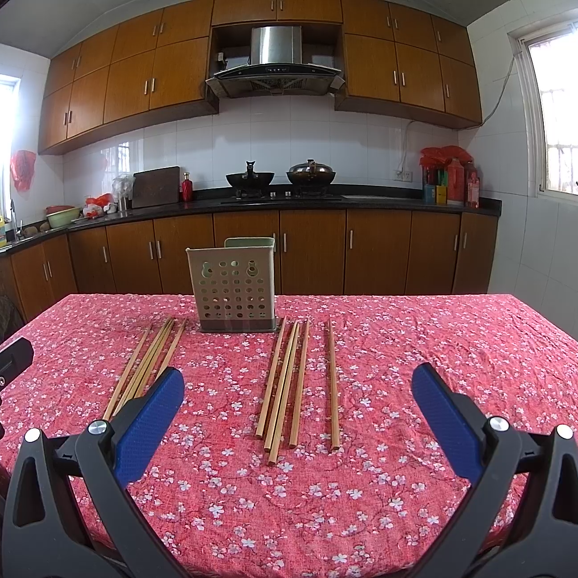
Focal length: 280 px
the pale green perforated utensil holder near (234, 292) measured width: 123 mm.
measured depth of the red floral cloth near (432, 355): 349 mm.
